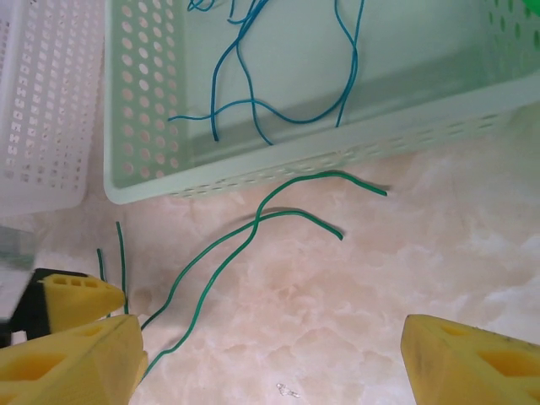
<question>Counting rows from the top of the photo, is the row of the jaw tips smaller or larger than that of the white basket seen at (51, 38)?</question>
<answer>larger</answer>
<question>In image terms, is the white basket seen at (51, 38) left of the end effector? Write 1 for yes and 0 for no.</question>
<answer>1</answer>
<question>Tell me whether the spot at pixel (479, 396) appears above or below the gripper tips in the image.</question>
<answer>below</answer>
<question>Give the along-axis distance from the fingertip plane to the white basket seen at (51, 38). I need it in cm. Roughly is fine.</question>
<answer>28 cm</answer>
